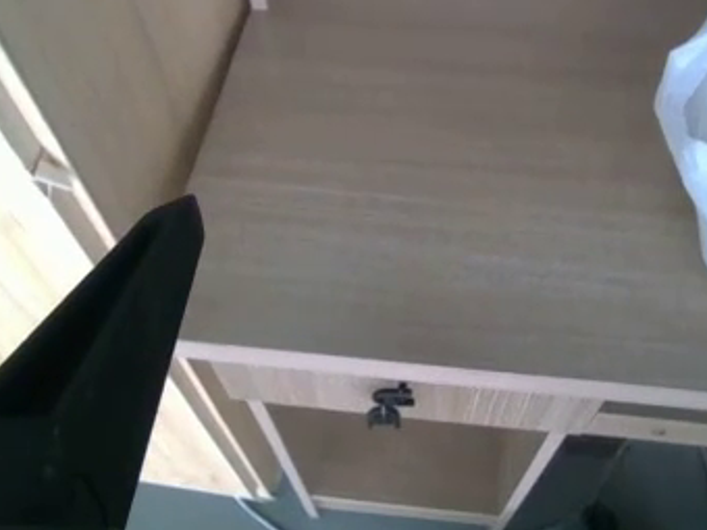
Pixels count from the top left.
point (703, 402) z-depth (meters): 0.426
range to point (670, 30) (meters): 0.598
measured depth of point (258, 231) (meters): 0.492
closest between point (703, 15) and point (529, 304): point (529, 304)
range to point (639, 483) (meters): 1.067
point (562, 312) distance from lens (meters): 0.449
